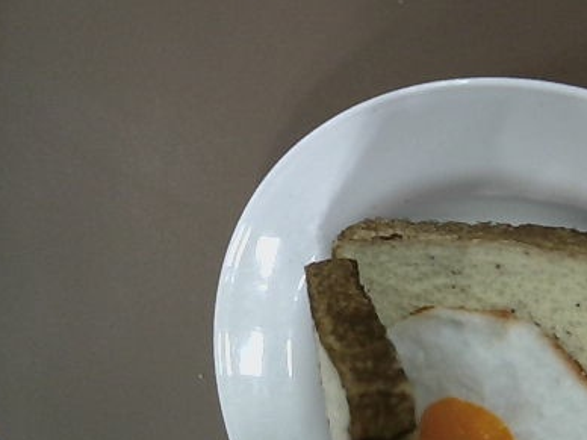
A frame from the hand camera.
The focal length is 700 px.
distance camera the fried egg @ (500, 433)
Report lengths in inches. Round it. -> 9 inches
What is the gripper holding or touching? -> Nothing that can be seen; no gripper is in view.
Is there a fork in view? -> No, there is no fork in view.
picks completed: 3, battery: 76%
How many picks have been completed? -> 3 picks
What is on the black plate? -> The plate is white rather than black, and it has bread and a fried egg on it.
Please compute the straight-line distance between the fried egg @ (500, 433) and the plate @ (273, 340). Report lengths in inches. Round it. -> 4 inches
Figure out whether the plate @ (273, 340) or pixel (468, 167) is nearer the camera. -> Pixel (468, 167)
